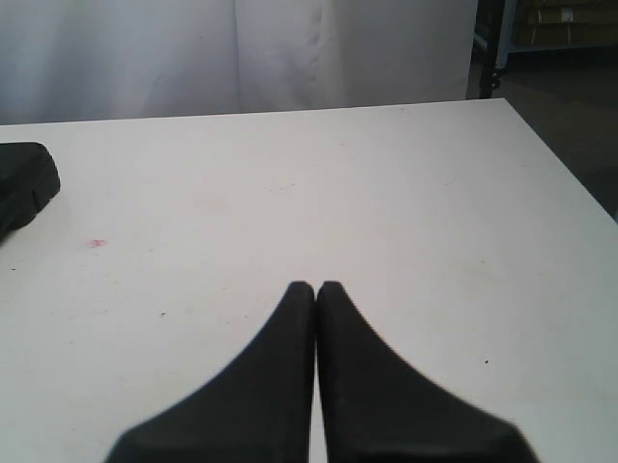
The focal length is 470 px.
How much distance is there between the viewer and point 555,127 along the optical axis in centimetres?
238.1

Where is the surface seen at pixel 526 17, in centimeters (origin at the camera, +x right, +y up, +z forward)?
(137.4, 122.1, 301.4)

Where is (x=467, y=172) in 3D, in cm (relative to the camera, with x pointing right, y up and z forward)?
(17.6, 4.4, 52.3)

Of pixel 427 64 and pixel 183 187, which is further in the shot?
pixel 427 64

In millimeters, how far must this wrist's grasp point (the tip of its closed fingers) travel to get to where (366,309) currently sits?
249

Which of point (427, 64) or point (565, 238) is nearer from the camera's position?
point (565, 238)

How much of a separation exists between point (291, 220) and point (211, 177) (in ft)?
0.431

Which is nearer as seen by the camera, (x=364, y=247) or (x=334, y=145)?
(x=364, y=247)

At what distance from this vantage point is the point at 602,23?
296.7 cm

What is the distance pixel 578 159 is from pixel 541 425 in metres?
2.132

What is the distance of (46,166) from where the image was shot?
50.3 cm

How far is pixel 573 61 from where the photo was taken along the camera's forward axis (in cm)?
321.0

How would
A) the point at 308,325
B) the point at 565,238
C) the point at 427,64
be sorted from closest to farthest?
the point at 308,325
the point at 565,238
the point at 427,64

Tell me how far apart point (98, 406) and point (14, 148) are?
0.325 metres

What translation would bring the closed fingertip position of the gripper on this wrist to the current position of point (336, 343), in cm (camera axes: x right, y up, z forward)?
(0.4, 1.0, -3.5)

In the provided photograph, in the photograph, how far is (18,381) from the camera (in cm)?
32.2

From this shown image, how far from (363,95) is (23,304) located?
0.629 metres

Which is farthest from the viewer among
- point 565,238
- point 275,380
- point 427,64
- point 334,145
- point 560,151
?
point 560,151

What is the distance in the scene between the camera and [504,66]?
10.197 ft

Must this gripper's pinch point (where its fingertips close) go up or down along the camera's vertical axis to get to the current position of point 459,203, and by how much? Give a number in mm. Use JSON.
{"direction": "up", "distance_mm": 43}

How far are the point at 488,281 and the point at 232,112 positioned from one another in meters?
0.569

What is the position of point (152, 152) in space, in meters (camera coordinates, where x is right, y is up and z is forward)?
(-0.196, 0.075, 0.601)

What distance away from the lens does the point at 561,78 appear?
2961 millimetres

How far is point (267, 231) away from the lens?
0.449 meters

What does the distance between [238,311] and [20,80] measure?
2.157 feet

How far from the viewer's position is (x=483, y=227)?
17.31 inches

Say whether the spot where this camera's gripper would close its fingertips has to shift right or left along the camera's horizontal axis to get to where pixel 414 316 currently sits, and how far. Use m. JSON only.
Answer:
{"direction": "right", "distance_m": 0.078}
